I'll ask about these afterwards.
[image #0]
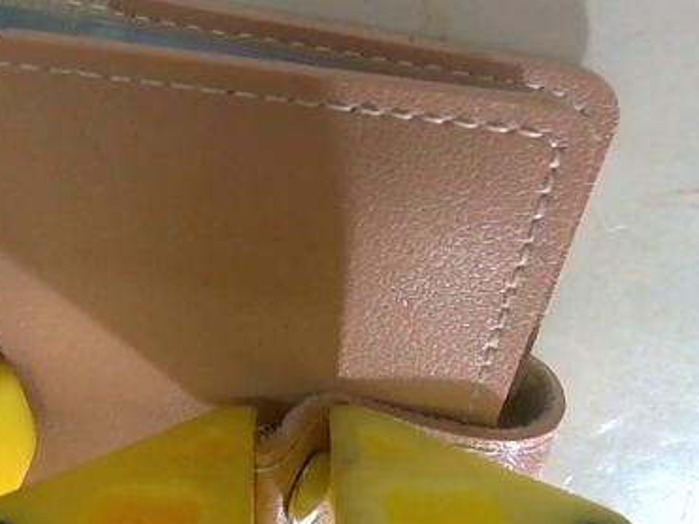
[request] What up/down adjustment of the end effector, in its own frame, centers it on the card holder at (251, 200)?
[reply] up 3.6 centimetres
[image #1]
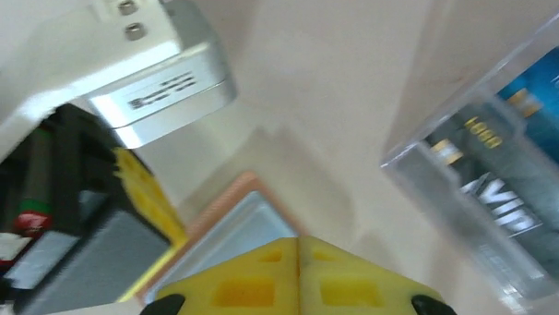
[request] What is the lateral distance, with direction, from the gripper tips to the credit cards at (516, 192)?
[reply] right 9.2 centimetres
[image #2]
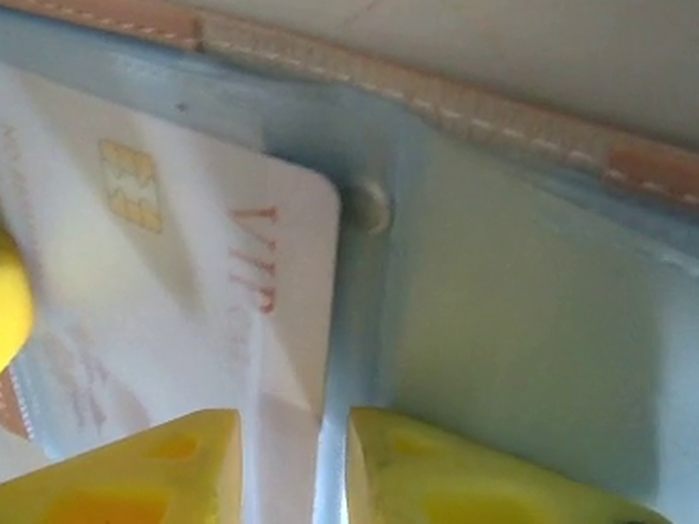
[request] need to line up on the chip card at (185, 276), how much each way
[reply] left 1.4 centimetres, up 1.9 centimetres
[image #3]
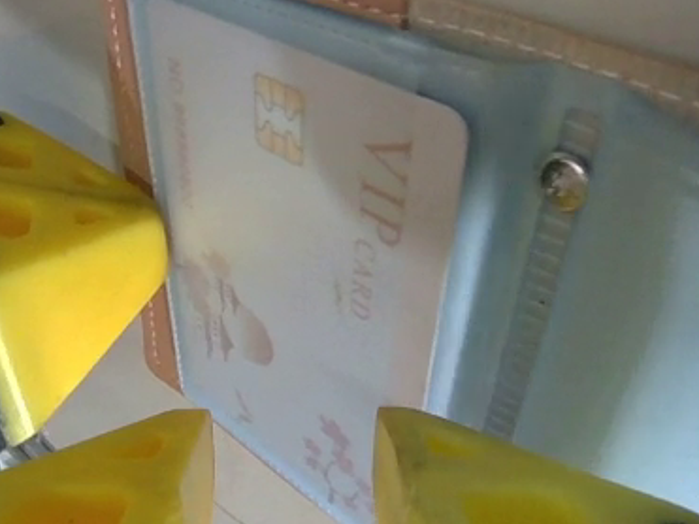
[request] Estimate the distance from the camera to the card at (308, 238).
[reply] 10.5 centimetres
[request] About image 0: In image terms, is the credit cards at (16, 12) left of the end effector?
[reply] yes
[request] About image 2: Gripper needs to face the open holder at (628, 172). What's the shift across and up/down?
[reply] right 2.8 centimetres, up 4.5 centimetres
